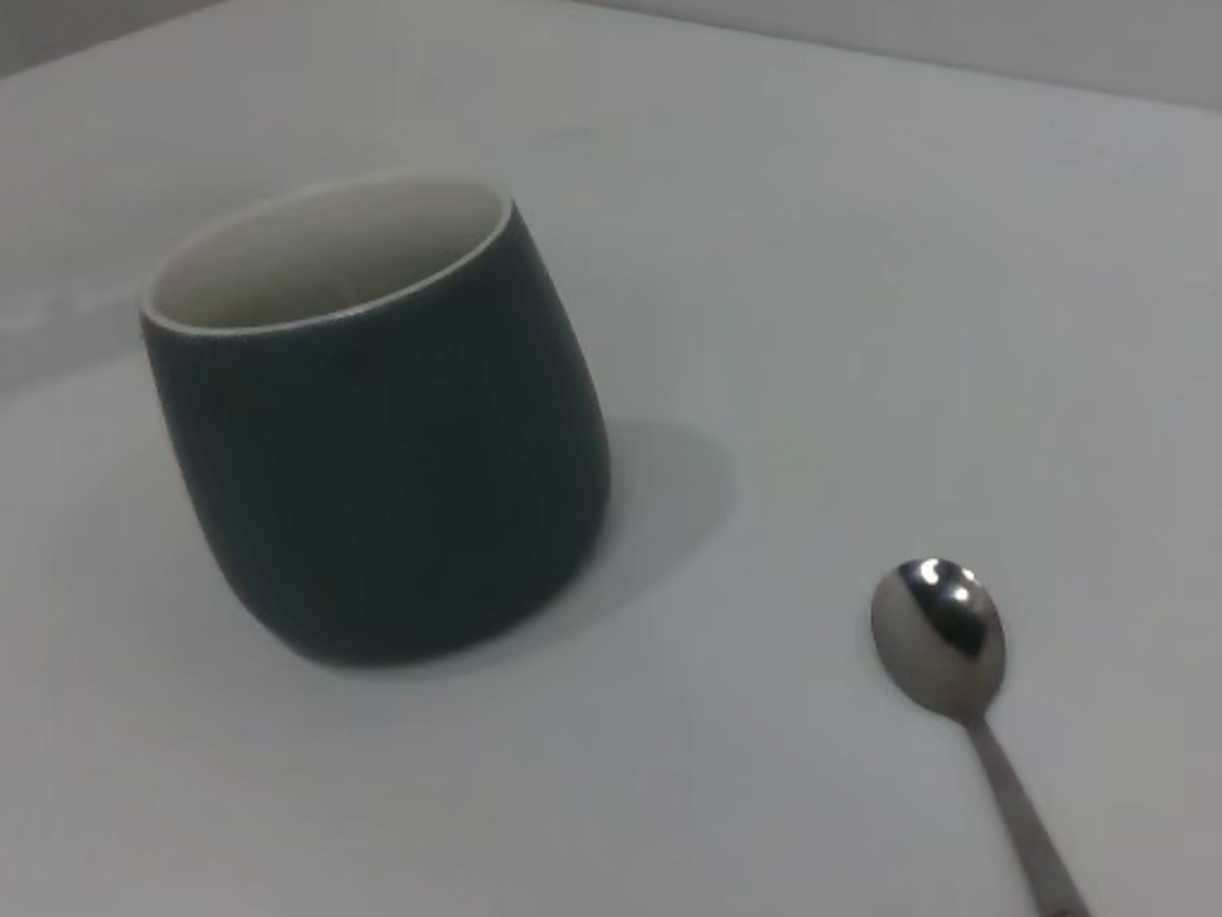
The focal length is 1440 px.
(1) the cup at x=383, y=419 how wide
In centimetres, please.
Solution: 9.0 centimetres
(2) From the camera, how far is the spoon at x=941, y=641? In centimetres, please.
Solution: 29.9 centimetres
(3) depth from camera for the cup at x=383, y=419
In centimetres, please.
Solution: 29.1 centimetres
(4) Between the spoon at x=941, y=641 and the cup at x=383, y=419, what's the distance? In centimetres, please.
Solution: 12.3 centimetres
